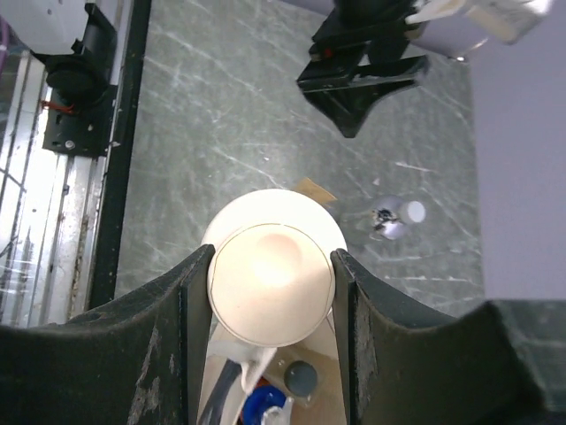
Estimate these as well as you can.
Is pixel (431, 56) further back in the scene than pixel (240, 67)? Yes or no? Yes
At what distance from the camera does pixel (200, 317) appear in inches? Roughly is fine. 4
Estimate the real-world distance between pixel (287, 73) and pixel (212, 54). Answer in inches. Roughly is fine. 5
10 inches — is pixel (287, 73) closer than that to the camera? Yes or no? No
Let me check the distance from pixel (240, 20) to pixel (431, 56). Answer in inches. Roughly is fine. 17
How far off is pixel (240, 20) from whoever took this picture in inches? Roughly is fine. 24
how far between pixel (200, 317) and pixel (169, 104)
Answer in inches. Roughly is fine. 20
